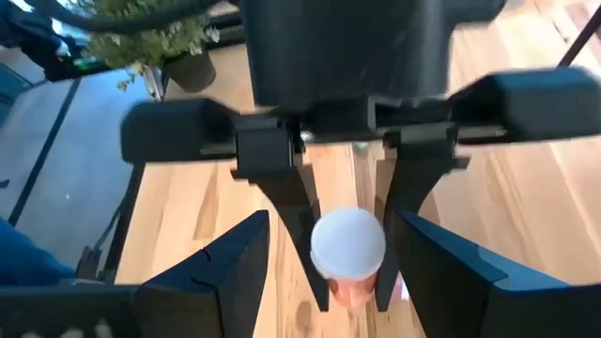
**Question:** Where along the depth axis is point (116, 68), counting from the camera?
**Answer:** ~40.6 centimetres

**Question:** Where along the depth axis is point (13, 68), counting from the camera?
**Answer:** ~216.4 centimetres

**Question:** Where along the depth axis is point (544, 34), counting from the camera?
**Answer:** ~41.3 centimetres

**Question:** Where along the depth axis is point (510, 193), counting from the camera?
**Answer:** ~33.1 centimetres

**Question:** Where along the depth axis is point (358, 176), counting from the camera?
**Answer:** ~38.0 centimetres

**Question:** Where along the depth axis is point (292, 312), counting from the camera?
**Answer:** ~32.5 centimetres

